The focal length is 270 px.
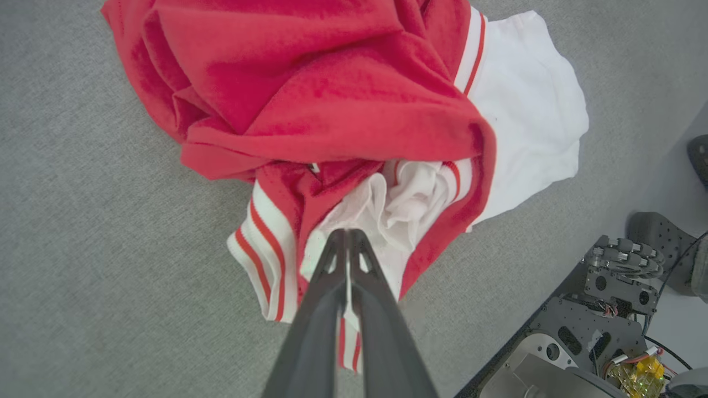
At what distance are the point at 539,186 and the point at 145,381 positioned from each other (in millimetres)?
286

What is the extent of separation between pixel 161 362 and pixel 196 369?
0.066 feet

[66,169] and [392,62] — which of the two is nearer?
[392,62]

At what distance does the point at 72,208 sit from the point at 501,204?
272 mm

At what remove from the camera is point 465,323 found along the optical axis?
0.619ft

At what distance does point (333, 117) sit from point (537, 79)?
174mm

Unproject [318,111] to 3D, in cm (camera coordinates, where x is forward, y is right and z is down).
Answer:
(10.4, -1.3, -3.0)

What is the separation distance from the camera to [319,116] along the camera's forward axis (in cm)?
10.3

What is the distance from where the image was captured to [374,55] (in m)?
0.117

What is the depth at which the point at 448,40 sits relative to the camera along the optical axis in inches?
6.53

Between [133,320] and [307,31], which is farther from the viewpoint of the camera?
[133,320]

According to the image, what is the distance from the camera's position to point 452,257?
18.7 cm

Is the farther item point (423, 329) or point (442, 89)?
point (423, 329)

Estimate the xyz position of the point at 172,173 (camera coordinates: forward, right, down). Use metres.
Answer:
(0.161, -0.108, -0.010)

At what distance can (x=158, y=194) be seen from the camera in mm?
159

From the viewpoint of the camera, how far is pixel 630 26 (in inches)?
9.46

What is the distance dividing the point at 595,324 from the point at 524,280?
401 mm

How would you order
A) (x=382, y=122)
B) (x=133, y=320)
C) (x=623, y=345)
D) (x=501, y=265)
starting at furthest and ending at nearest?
1. (x=623, y=345)
2. (x=501, y=265)
3. (x=133, y=320)
4. (x=382, y=122)

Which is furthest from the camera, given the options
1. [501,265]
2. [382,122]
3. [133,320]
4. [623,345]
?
[623,345]

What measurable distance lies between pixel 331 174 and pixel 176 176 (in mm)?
104

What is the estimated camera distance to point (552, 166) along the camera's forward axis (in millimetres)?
201

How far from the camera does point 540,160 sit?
196 mm

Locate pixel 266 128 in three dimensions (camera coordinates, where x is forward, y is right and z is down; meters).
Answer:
(0.108, -0.034, -0.025)
